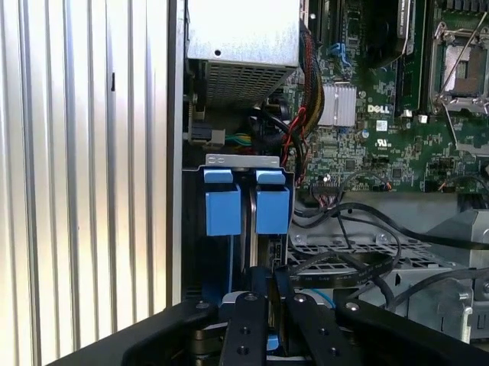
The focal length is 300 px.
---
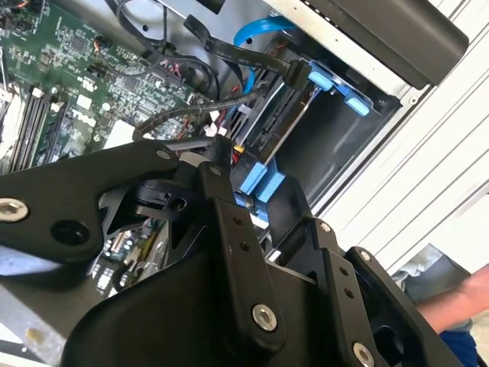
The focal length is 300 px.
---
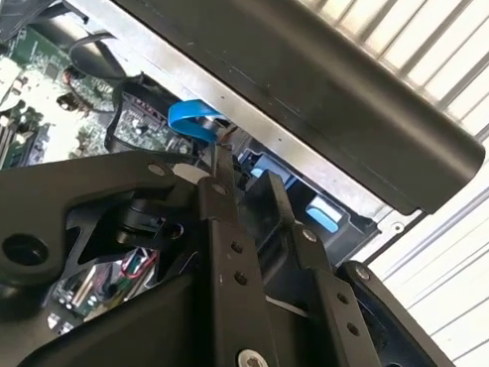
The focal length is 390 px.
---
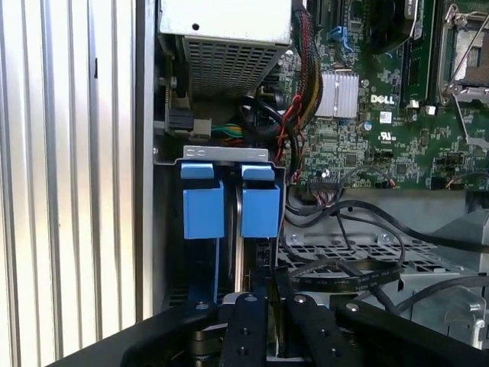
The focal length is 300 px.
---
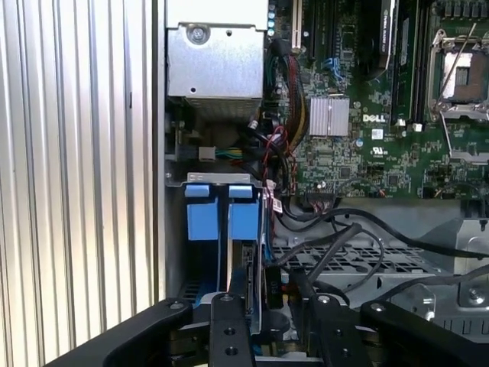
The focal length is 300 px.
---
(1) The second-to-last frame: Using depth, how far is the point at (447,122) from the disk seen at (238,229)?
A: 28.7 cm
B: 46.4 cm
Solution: A
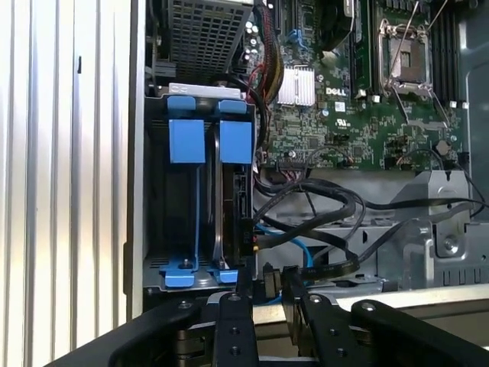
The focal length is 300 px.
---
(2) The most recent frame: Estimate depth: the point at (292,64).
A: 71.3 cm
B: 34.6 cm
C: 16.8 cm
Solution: B
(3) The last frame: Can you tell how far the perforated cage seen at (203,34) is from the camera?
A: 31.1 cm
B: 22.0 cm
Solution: B
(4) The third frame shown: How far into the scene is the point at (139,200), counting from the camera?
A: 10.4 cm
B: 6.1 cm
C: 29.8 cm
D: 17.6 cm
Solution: A
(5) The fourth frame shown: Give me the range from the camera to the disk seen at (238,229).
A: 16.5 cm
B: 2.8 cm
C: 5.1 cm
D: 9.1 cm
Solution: A
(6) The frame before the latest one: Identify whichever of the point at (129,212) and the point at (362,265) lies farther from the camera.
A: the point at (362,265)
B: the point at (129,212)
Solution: B
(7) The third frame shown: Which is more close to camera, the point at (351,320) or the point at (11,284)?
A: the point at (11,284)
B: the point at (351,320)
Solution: A
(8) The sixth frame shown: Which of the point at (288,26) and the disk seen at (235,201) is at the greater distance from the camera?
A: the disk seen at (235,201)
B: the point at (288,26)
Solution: B
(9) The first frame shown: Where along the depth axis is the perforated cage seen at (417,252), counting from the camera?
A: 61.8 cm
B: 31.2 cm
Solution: B
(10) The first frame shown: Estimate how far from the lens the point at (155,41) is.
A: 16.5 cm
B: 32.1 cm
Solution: B
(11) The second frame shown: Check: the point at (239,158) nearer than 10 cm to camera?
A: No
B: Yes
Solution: A
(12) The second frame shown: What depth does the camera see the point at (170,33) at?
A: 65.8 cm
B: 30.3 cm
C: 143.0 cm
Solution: B
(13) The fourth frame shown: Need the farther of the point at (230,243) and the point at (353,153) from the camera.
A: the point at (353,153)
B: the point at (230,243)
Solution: A
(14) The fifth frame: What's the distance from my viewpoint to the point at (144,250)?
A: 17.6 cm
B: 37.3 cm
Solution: B
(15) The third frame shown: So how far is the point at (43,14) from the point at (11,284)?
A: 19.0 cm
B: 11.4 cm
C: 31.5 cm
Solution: A
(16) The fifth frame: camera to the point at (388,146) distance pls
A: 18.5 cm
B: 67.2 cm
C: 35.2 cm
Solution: C
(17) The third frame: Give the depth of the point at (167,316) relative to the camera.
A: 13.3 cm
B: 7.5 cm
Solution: B
